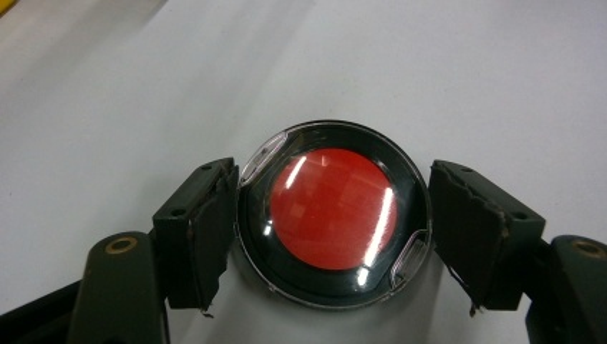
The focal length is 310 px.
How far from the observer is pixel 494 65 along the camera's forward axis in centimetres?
13.1

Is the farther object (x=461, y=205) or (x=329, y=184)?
(x=329, y=184)

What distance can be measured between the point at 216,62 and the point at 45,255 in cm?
9.3

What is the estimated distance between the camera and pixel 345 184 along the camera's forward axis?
10.1 cm

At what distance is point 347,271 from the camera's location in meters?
0.091

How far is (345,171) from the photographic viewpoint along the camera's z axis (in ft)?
0.335

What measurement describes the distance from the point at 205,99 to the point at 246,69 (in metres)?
0.022

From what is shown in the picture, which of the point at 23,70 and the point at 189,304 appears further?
the point at 23,70

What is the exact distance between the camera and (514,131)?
118mm

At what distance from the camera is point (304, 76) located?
12.9 cm

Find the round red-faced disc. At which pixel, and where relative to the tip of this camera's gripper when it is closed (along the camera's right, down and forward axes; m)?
(332,209), offset (-0.001, 0.010, -0.014)

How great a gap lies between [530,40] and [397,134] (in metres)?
0.081

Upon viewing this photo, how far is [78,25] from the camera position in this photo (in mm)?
141

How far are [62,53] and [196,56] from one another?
0.059m

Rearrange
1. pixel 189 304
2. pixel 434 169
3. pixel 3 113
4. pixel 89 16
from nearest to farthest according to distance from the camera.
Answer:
1. pixel 189 304
2. pixel 434 169
3. pixel 3 113
4. pixel 89 16

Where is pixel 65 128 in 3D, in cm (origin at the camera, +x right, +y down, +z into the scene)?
(-9.2, -1.7, 11.9)

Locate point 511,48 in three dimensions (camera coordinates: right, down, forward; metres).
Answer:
(0.091, -0.054, 0.135)

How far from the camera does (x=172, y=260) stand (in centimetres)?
6.4
